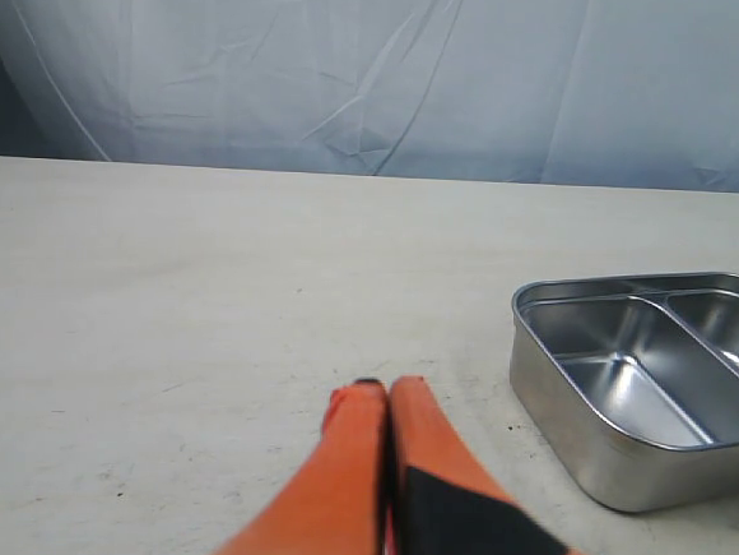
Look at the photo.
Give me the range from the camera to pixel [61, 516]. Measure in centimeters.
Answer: About 30.5 cm.
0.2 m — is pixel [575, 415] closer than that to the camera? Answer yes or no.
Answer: No.
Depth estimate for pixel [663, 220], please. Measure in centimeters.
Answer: The depth is 69.7 cm.
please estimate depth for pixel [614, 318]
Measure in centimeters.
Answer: Depth: 44.4 cm.
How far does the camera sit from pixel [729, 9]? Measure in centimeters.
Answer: Looks like 70.7 cm.
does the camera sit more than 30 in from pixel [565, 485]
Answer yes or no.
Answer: No.
